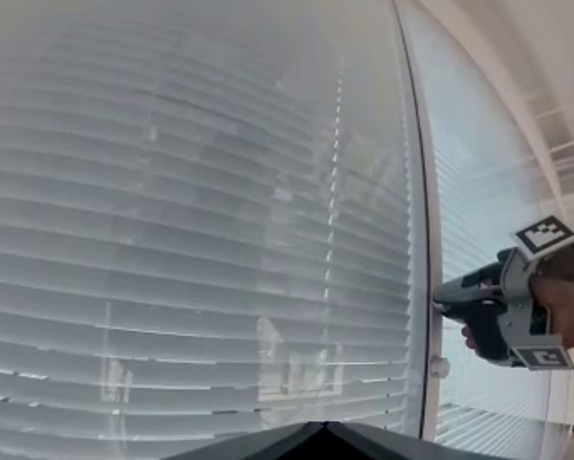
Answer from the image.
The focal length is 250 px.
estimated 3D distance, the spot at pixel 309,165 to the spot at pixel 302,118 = 2.6 in
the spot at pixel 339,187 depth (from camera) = 12.1 in
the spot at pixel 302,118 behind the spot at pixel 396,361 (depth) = 1.9 in
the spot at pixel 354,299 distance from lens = 10.5 in
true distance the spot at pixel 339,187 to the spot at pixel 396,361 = 9.1 in
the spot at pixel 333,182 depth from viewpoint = 12.1 in
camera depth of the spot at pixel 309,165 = 11.7 in
